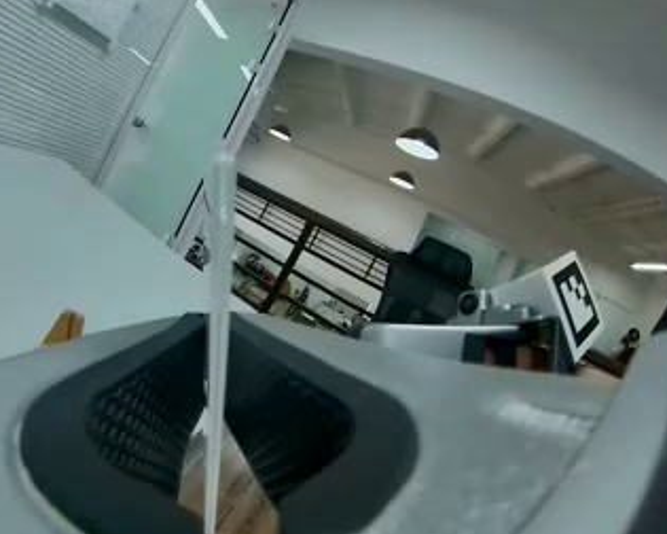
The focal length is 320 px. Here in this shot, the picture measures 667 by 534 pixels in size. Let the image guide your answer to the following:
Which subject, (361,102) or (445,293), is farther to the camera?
(361,102)

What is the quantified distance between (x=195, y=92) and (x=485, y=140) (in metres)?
5.080

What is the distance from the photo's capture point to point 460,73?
6.476 feet

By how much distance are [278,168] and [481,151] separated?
356.6cm

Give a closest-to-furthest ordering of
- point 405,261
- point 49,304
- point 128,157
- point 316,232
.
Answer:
point 49,304 < point 128,157 < point 405,261 < point 316,232

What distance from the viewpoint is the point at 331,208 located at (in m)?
5.481

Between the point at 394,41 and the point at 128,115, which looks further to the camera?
the point at 394,41

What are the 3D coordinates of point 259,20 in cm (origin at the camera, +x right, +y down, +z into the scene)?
(-40.5, -165.9, 171.8)

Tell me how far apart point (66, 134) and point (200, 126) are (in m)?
1.039

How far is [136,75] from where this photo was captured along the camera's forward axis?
3.268 ft

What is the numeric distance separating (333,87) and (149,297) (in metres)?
5.409

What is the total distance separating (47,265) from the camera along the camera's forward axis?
39.2 cm

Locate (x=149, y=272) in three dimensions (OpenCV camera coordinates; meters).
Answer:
(-0.380, 0.031, 0.618)

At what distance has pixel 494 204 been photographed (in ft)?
19.755

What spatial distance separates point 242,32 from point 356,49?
0.860m

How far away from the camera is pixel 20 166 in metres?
0.580

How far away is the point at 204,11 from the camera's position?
4.007 feet

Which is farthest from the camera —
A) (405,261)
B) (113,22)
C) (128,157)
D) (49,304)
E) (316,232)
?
(316,232)

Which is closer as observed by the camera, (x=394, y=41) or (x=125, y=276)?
(x=125, y=276)

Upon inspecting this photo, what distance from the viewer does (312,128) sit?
528.1 cm

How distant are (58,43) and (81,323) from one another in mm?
1048

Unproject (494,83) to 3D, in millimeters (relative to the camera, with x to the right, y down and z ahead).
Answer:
(1162, -1113, 1962)

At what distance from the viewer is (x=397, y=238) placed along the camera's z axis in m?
5.905
